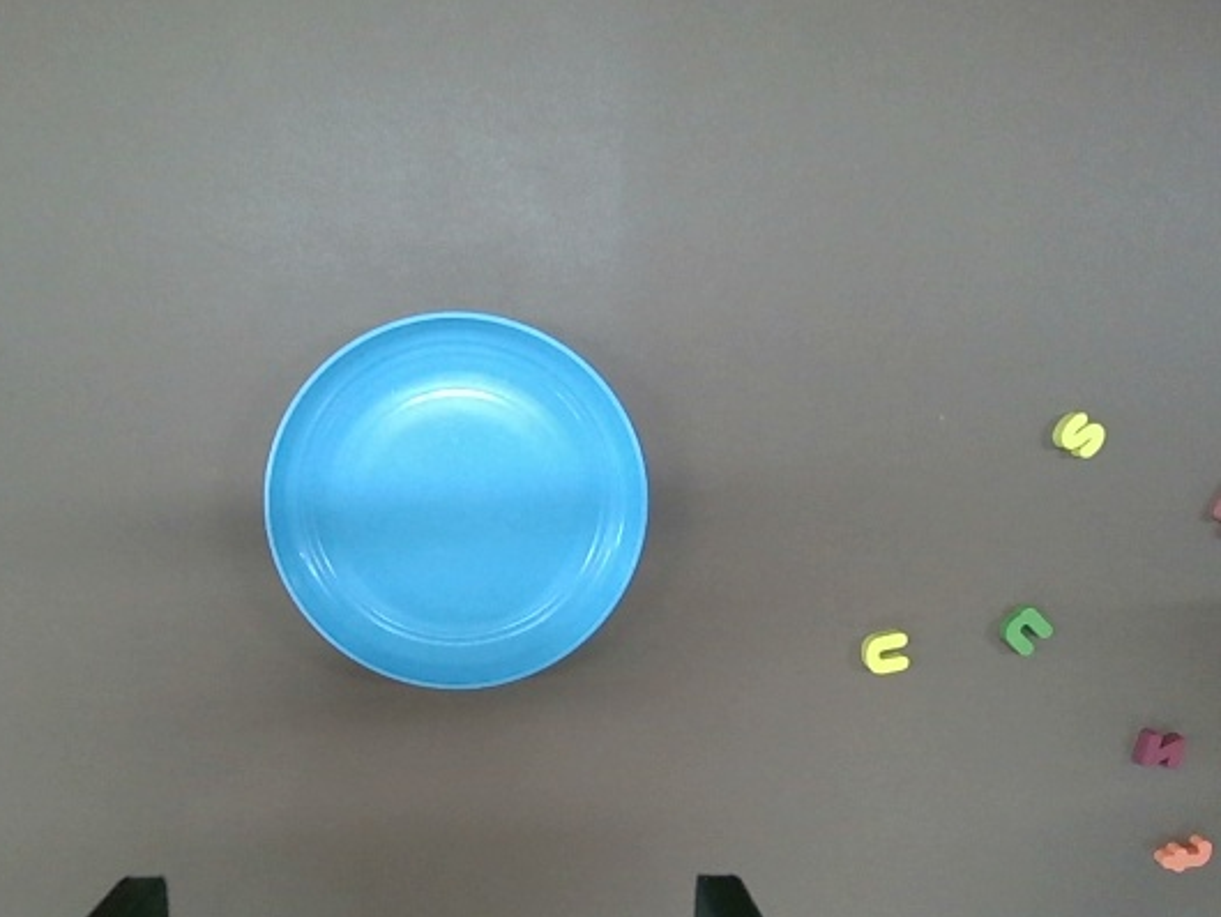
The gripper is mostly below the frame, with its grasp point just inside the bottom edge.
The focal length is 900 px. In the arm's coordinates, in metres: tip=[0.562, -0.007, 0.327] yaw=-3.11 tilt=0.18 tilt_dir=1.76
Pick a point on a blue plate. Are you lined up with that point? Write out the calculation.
Blue plate: pixel (454, 489)
Going straight down, the gripper lands at: (452, 514)
Offset right in the picture ≈ 0.002 m
Offset up in the picture ≈ 0.013 m
Picture right, in the arm's axes = (cos(yaw), sin(yaw)) = (cos(-3.11), sin(-3.11)) = (-1.000, -0.032)
Picture up, in the arm's axes = (-sin(yaw), cos(yaw)) = (0.032, -1.000)
Move = offset right × picture right + offset up × picture up = 0.002 × (-1.000, -0.032) + 0.013 × (0.032, -1.000) = (-0.002, -0.013) m
Goal = tip + move = (0.562, -0.007) + (-0.002, -0.013) = (0.560, -0.020) m
Length of the move = √((-0.002)² + (-0.013)²) = 0.013 m
Lined up (within 0.02 m)? 0.013 < 0.02, so yes
